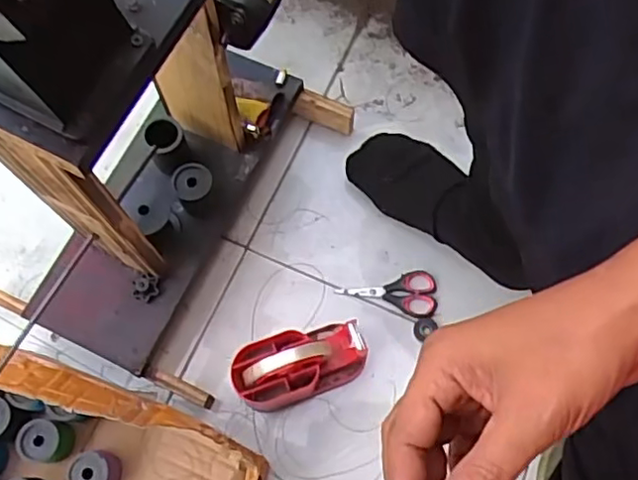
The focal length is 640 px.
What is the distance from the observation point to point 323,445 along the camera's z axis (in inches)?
28.21

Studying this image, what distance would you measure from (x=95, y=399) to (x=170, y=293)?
14.1 cm

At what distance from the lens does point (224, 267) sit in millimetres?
781

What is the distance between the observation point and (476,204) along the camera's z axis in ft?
2.342

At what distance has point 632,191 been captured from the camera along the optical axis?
0.403 m

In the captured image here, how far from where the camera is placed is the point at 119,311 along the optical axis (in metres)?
0.692

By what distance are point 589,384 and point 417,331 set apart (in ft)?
1.571

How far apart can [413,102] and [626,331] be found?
24.41 inches

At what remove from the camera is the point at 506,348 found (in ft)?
0.966

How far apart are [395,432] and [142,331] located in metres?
0.445

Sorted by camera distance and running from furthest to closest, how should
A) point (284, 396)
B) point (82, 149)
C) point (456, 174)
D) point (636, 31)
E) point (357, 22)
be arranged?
point (357, 22), point (456, 174), point (284, 396), point (82, 149), point (636, 31)

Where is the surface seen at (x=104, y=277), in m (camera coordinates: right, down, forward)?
(-0.237, 0.041, 0.702)

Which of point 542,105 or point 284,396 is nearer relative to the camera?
point 542,105

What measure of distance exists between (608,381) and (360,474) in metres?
0.476

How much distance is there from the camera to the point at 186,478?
69.8cm

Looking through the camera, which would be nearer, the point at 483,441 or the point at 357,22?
the point at 483,441

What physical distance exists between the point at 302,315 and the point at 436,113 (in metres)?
0.331

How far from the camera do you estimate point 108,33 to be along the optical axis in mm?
402

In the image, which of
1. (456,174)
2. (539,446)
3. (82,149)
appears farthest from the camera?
(456,174)

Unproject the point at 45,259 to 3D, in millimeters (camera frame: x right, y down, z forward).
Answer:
(-343, 24, 796)

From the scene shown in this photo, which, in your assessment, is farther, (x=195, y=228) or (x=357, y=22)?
(x=357, y=22)

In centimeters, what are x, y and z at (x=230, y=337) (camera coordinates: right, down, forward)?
(-10.6, 11.7, 76.3)

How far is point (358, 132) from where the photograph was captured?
84.4 cm
